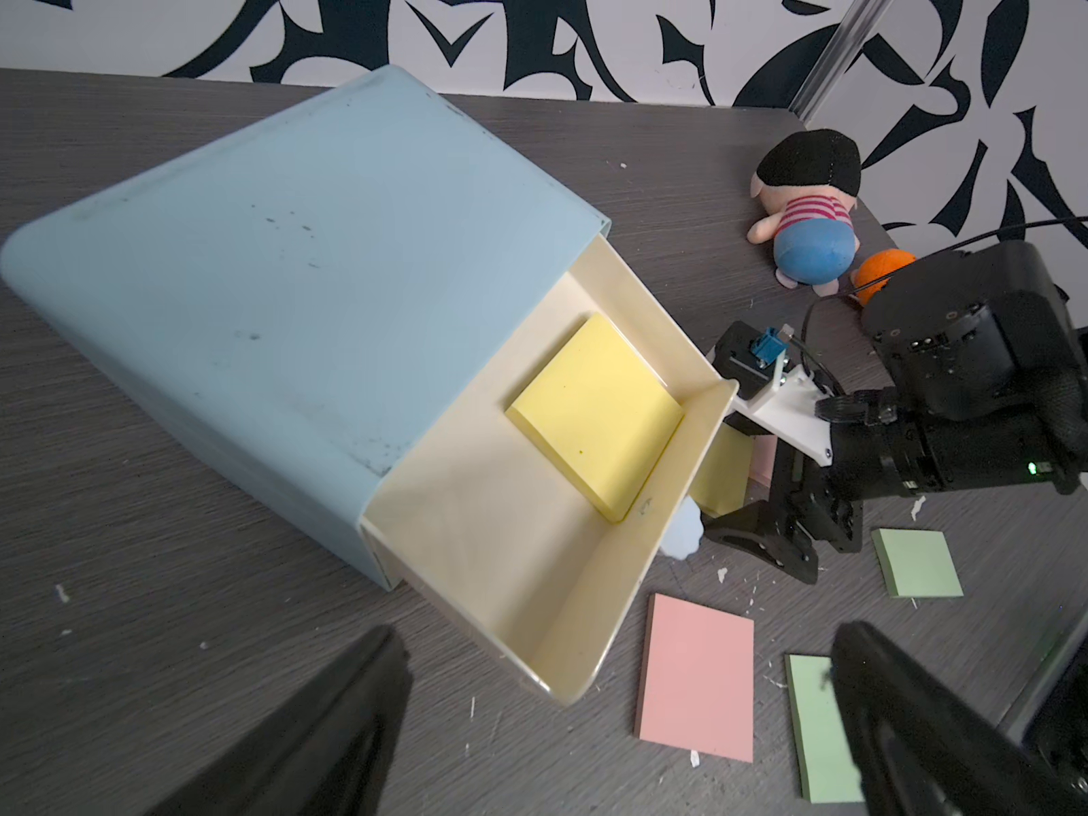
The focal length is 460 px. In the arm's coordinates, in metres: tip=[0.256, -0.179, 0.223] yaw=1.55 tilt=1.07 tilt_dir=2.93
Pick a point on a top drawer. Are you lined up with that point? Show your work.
Top drawer: pixel (653, 508)
Spot straight below the gripper: (494, 684)
Error right in the image ≈ 0.051 m
Error up in the image ≈ 0.063 m
Image right, in the arm's axes = (cos(yaw), sin(yaw)) = (cos(1.55), sin(1.55)) = (0.021, 1.000)
Image up, in the arm's axes = (-sin(yaw), cos(yaw)) = (-1.000, 0.021)
Move = error right · image right + error up · image up = 0.051 · (0.021, 1.000) + 0.063 · (-1.000, 0.021) = (-0.062, 0.052) m
Target = tip + move = (0.256, -0.179) + (-0.062, 0.052) = (0.194, -0.127) m
Length of the move = √((-0.062)² + 0.052²) = 0.081 m
Lined up (within 0.02 m)? 0.081 ≥ 0.02, so no
